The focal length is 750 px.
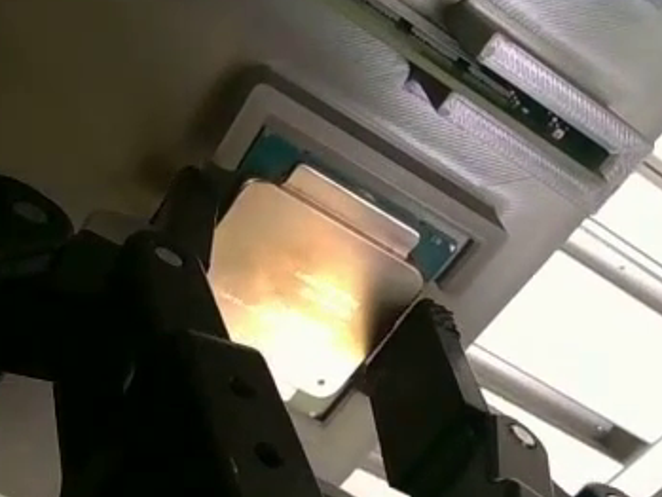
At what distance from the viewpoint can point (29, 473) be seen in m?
0.187

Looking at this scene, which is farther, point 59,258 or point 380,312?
point 380,312

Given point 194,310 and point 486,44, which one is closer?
point 194,310

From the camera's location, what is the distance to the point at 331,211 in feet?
0.472

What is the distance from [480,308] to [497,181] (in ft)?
0.098

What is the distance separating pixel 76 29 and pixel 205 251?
0.167ft

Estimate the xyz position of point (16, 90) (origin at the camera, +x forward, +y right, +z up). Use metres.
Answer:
(0.141, -0.060, 0.030)

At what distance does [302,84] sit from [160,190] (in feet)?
0.117

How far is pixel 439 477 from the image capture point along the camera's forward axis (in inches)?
4.60

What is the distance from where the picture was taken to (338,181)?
0.468ft

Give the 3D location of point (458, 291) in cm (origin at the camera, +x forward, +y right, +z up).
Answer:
(15.8, 2.6, -0.9)

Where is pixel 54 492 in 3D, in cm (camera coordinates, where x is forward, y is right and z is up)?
(19.2, -7.4, -6.5)

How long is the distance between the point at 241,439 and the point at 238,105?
3.29 inches

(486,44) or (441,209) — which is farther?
(441,209)

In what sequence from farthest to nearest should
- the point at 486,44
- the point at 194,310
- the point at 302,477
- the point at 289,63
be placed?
the point at 289,63 > the point at 486,44 > the point at 194,310 > the point at 302,477

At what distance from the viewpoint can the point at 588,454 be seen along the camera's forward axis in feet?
0.670

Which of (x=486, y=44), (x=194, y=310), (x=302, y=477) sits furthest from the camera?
(x=486, y=44)

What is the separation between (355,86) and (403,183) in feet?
0.067

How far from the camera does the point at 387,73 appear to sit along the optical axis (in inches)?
5.72

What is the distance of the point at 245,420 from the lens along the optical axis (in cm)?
8.0

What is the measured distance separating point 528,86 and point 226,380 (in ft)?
0.233

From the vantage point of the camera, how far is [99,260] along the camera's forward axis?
0.360ft

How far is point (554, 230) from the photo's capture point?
6.37 inches
